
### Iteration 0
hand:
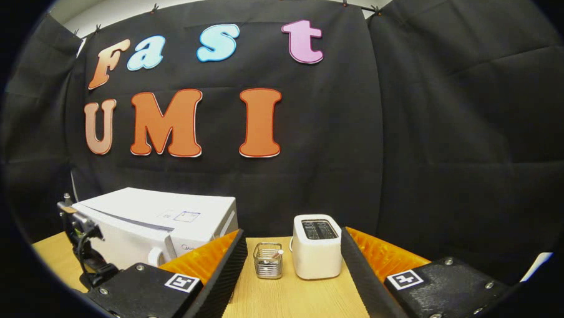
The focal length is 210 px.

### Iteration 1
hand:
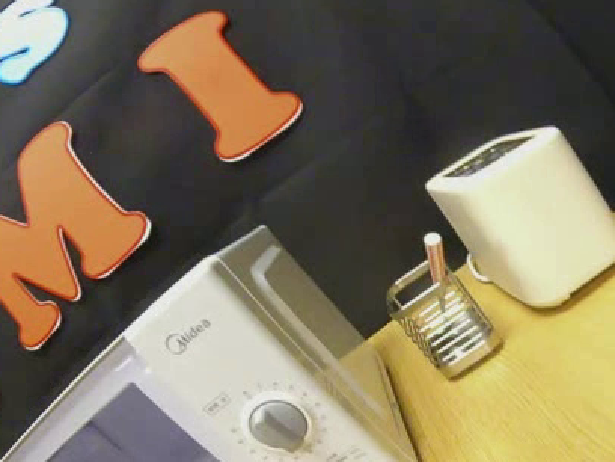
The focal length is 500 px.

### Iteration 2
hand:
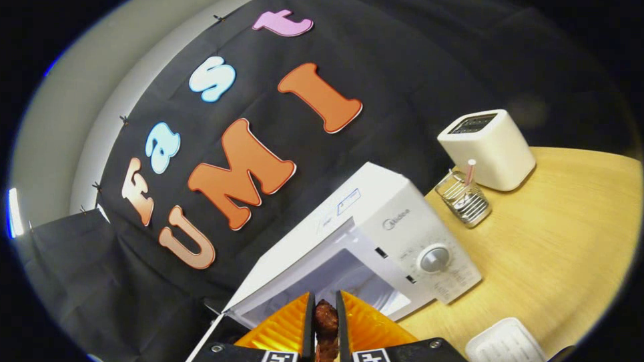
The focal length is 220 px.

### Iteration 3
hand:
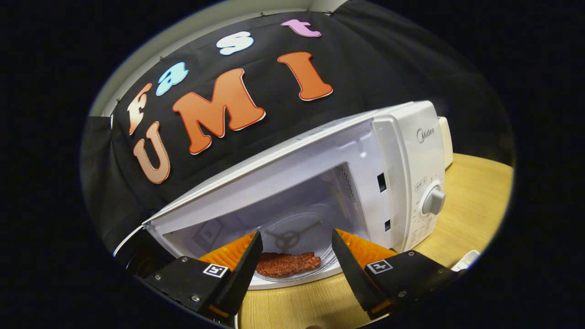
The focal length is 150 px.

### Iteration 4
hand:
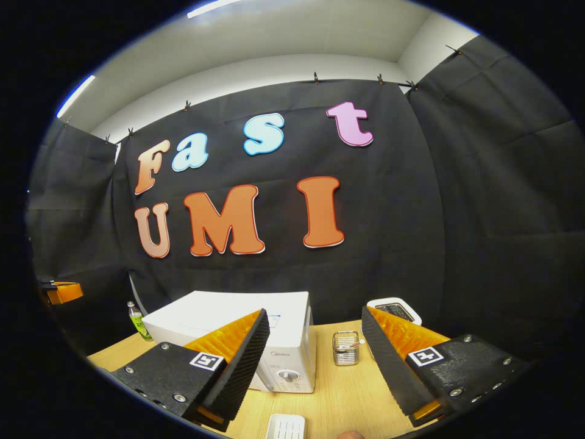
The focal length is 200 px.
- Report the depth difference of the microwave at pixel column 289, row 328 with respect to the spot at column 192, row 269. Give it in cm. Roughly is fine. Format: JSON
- {"result_cm": -46}
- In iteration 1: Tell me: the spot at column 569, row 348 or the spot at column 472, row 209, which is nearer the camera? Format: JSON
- {"result": "spot at column 569, row 348"}
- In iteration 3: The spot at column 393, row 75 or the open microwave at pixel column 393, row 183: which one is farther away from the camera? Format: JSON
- {"result": "spot at column 393, row 75"}
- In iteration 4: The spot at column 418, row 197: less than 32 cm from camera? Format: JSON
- {"result": false}
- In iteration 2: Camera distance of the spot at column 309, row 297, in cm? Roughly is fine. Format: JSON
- {"result_cm": 12}
